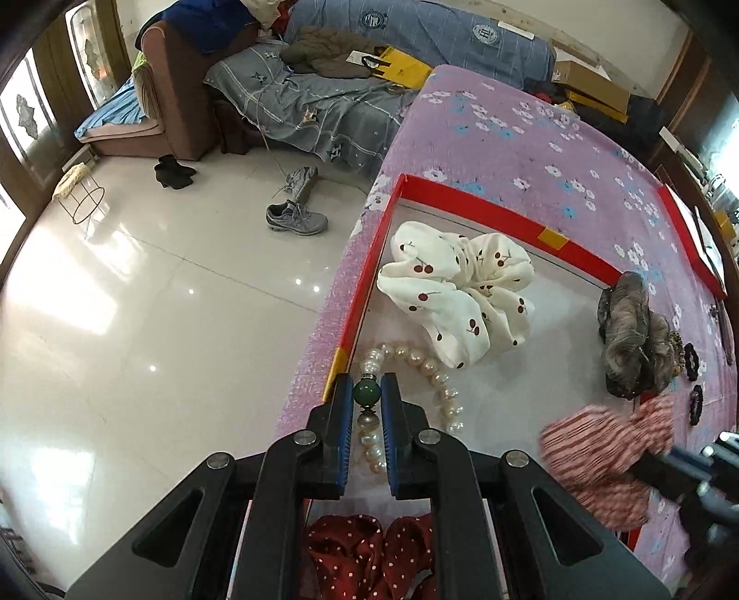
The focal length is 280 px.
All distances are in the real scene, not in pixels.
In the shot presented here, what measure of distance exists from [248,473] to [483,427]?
0.408ft

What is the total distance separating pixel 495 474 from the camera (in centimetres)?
6.4

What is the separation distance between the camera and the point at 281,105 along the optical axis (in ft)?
3.10

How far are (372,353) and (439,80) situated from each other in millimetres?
466

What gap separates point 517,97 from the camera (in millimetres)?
372

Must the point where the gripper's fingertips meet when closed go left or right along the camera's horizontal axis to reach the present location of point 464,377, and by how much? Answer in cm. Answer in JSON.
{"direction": "right", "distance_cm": 5.4}

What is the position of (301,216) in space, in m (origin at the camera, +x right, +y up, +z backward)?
(-0.265, 0.369, -1.079)

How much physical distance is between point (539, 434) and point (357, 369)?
12.1 centimetres

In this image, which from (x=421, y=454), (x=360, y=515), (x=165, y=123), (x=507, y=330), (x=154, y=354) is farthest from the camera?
(x=165, y=123)

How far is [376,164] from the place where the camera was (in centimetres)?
111.4

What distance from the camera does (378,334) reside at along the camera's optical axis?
15.4 cm

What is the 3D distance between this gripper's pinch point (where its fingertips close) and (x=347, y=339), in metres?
0.02

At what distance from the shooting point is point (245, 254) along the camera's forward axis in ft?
3.54

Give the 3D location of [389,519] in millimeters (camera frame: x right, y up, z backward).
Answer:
(11, -107, -115)

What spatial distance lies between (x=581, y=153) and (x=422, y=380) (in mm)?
481

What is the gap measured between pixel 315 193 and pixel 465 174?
1113 millimetres

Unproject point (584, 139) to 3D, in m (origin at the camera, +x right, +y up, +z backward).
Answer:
(0.431, 0.336, -0.362)

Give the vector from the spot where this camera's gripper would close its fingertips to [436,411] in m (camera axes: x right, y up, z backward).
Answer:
(0.037, -0.020, -0.010)

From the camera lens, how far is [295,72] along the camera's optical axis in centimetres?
103.2

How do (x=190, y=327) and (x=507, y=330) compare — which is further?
(x=190, y=327)

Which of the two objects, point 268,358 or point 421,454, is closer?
point 421,454

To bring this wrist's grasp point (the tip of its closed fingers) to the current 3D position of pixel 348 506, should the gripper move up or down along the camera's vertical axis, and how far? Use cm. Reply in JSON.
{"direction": "down", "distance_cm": 6.3}

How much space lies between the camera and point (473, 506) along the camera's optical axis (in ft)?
0.17

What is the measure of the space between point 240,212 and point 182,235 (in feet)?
1.02

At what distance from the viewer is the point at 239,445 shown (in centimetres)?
79.4

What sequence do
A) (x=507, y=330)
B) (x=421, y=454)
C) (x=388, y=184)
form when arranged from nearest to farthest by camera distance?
(x=421, y=454), (x=507, y=330), (x=388, y=184)

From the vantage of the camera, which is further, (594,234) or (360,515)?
(594,234)
